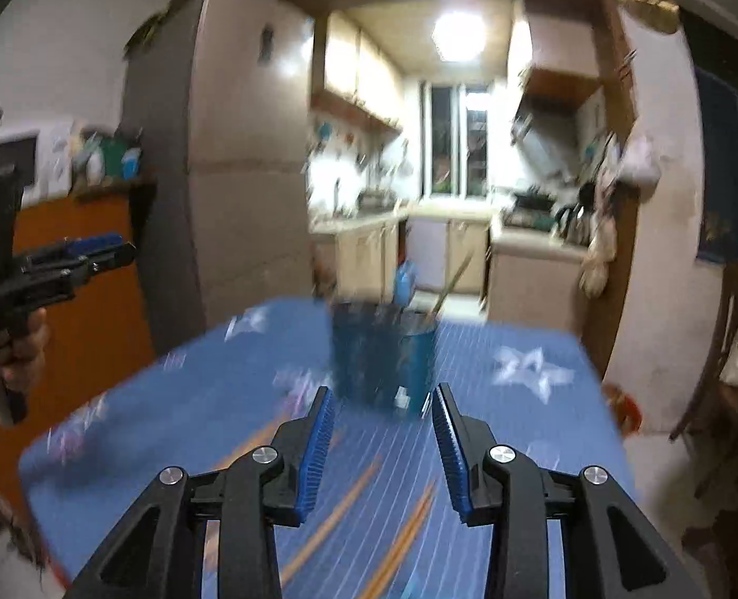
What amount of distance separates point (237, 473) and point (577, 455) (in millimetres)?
388

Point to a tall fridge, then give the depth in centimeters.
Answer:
[225, 161], 83.8 centimeters

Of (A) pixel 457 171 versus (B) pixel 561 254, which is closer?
(B) pixel 561 254

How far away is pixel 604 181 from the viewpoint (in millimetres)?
978

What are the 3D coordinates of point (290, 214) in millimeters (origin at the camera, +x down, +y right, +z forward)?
(-322, -297, 1172)

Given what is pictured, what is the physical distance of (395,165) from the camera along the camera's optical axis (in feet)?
10.60

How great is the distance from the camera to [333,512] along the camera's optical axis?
0.26 meters

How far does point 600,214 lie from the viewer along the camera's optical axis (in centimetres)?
104.5

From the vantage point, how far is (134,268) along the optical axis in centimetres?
83.9

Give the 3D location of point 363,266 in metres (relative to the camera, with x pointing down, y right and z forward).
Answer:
(-0.211, -0.034, 2.067)

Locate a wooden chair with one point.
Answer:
[724,345]

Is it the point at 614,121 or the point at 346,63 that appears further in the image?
the point at 346,63

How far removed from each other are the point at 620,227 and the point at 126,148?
179.3 centimetres

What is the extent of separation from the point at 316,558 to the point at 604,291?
143.7 centimetres

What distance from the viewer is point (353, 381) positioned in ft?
1.34

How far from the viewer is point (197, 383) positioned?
1.529 feet

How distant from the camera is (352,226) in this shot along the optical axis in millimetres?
1916

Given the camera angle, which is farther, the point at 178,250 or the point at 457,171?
the point at 457,171

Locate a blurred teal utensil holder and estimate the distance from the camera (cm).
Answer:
[383, 355], 37.2 cm

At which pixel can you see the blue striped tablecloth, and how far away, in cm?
(513,423), 36.9 cm

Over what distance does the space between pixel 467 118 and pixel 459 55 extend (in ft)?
2.61

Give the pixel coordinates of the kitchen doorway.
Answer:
(451,161)

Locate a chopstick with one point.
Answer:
(451,282)
